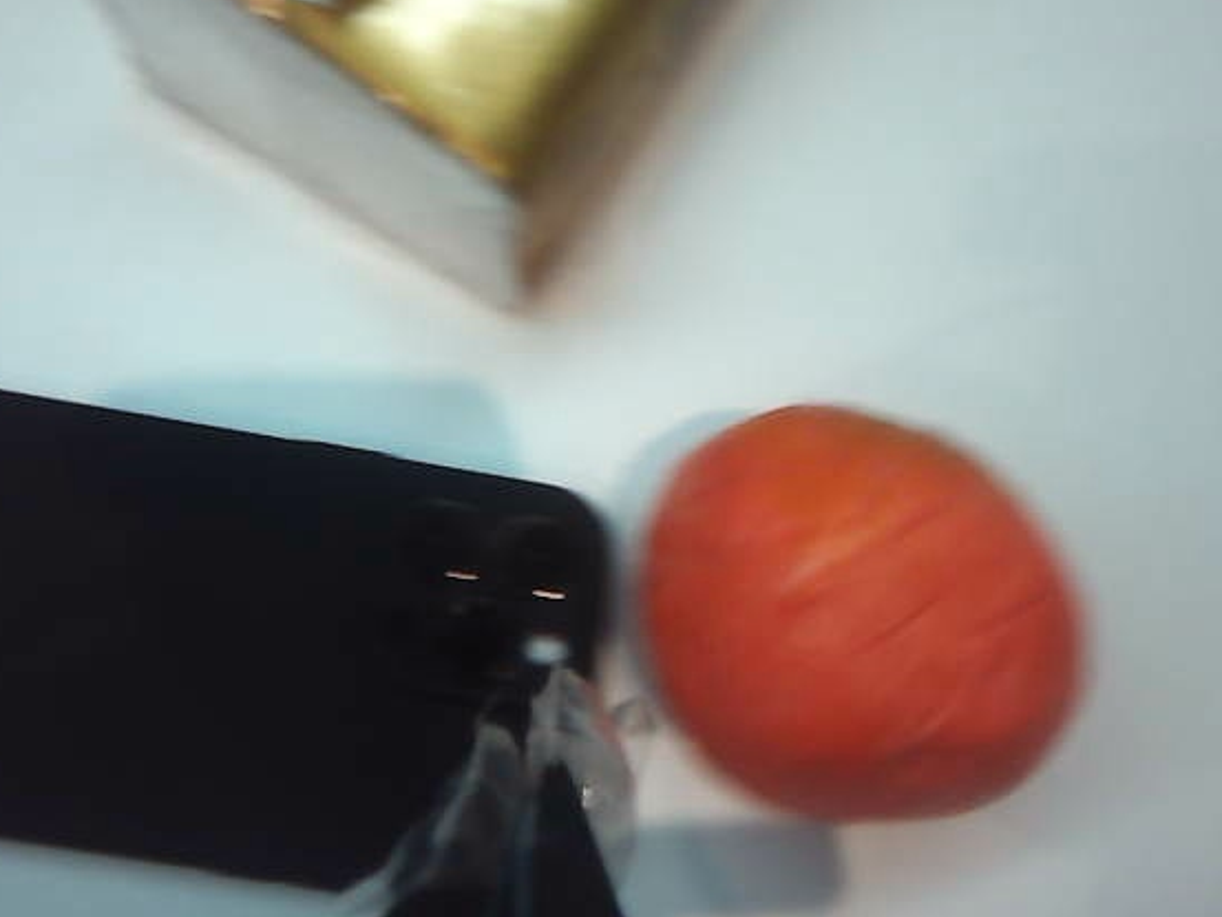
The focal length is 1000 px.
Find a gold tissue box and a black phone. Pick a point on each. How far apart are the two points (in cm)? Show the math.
Gold tissue box: at (449, 56), depth ≈ 17.1 cm
Black phone: at (193, 644), depth ≈ 18.9 cm
Offset in the image plane ≈ 11.6 cm
Depth offset = 18.9 − 17.1 = 1.8 cm
Total distance = √(offset in the image plane² + depth offset²) = √(11.6² + 1.8²) = 11.7 cm
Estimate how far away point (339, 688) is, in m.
0.190
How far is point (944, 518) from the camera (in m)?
0.166
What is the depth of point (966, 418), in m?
0.232
